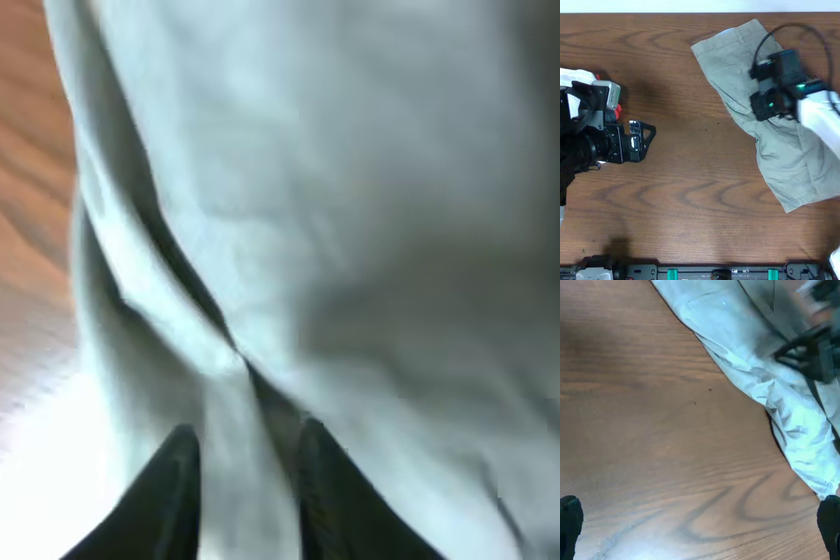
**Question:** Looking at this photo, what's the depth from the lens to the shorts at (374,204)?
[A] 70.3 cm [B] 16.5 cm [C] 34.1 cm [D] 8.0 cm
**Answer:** B

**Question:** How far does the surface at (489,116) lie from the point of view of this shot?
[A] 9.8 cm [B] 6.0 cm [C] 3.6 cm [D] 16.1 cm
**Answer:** D

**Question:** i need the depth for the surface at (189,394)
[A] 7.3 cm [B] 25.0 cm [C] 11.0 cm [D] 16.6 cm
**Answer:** D

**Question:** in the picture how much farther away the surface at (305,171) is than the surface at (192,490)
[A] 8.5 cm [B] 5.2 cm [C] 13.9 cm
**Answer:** A

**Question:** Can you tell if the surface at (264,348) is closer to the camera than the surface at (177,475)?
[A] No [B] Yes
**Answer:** A

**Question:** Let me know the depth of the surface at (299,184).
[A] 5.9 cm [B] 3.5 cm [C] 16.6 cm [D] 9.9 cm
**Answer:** C

